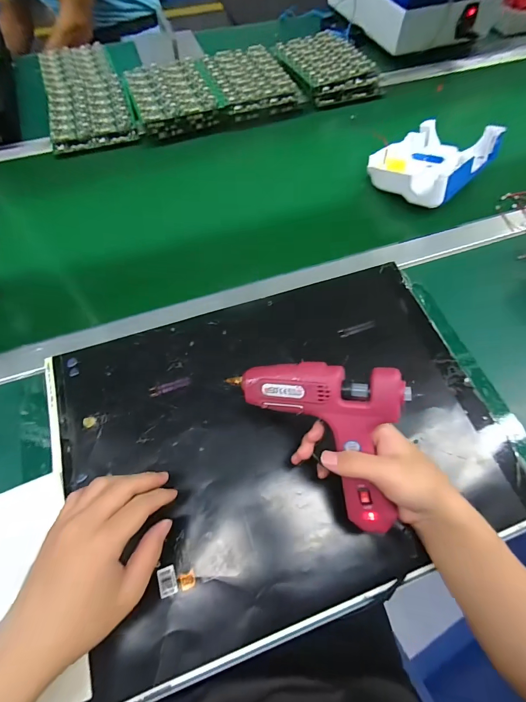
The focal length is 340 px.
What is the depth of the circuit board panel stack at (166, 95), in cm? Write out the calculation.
Endpoints: (135, 111), (210, 87)
Physical span: about 15.3 cm
Span in pixels = sqrt((210 - 135)^2 + (111 - 87)^2) = 79 px
Distance = focal length * physical span / span in pixels = 340 * 15.3 / 79 = 65.8 cm
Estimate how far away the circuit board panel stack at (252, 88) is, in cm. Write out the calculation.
Endpoints: (222, 108), (297, 85)
Physical span: about 16.0 cm
Span in pixels = sqrt((297 - 222)^2 + (108 - 85)^2) = 78 px
Distance = focal length * physical span / span in pixels = 340 * 16.0 / 78 = 69.7 cm
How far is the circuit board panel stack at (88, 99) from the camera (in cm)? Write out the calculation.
Endpoints: (79, 47), (97, 149)
Physical span: about 21.0 cm
Span in pixels = sqrt((97 - 79)^2 + (149 - 47)^2) = 104 px
Distance = focal length * physical span / span in pixels = 340 * 21.0 / 104 = 68.7 cm
